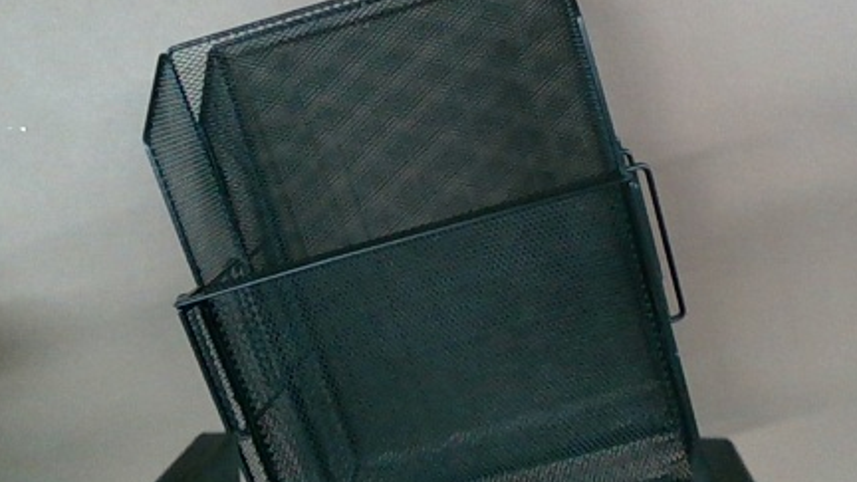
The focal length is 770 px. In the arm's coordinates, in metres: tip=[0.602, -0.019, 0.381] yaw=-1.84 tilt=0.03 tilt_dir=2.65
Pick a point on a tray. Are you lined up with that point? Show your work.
Tray: at (431, 314)
Spot straight below the gripper: (507, 186)
Offset right in the image ≈ -0.056 m
Offset up in the image ≈ -0.090 m
Image right, in the arm's axes = (cos(yaw), sin(yaw)) = (cos(-1.84), sin(-1.84)) = (-0.266, -0.964)
Image up, in the arm's axes = (-sin(yaw), cos(yaw)) = (0.964, -0.266)
Move = offset right × image right + offset up × image up = -0.056 × (-0.266, -0.964) + (-0.090) × (0.964, -0.266) = (-0.072, 0.078) m
Target = tip + move = (0.602, -0.019) + (-0.072, 0.078) = (0.530, 0.059) m
Length of the move = √((-0.072)² + 0.078²) = 0.106 m
Lined up (within 0.02 m)? 0.106 ≥ 0.02, so no
